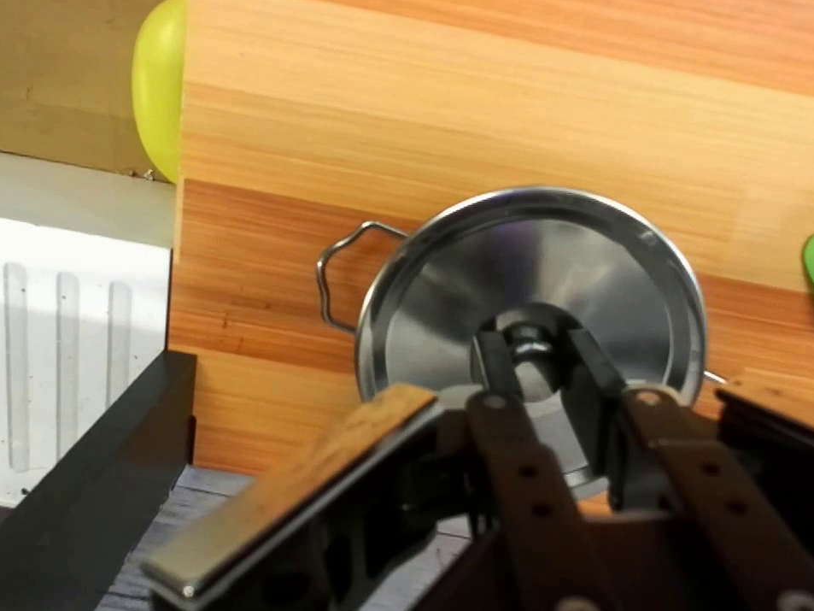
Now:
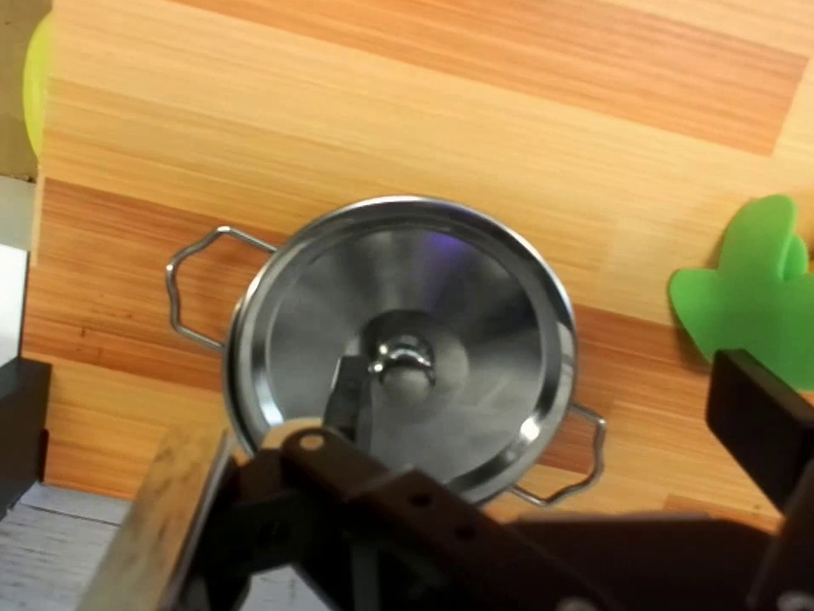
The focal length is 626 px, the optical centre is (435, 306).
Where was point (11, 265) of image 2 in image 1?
[155, 263]
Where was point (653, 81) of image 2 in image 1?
[790, 44]
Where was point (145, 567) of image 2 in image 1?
on the gripper
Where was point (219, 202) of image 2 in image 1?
[351, 193]
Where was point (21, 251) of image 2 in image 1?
[165, 250]
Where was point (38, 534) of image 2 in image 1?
[199, 514]
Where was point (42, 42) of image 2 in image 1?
[148, 40]
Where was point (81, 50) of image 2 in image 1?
[216, 52]
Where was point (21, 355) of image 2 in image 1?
[168, 348]
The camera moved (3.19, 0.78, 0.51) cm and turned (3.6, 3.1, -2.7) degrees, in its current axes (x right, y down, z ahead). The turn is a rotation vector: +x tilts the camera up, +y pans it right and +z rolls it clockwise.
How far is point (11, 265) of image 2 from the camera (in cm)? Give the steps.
In image 1: (155, 263)
Lens distortion: small
Without the rotation = (155, 263) rotated by (-3.6, -3.1, 2.7) degrees = (116, 288)
Parallax in x = 116 - 11 = 105 px
Pixels from centre = 116 - 435 = -319 px
Depth = (focal length × move right - pixels from centre × move ahead) / parallax = (626 × 3.19 - (-319) × 0.51) / 105 = (1996.94 - (-162.69)) / 105 = 2159.63 / 105 = 20.6 cm
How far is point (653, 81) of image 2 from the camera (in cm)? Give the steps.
In image 1: (790, 44)
Lens distortion: small
Without the rotation = (790, 44) rotated by (-3.6, -3.1, 2.7) degrees = (750, 111)
Parallax in x = 750 - 653 = 97 px
Pixels from centre = 750 - 435 = 315 px
Depth = (focal length × move right - pixels from centre × move ahead) / parallax = (626 × 3.19 - 315 × 0.51) / 97 = (1996.94 - 160.65) / 97 = 1836.29 / 97 = 18.9 cm
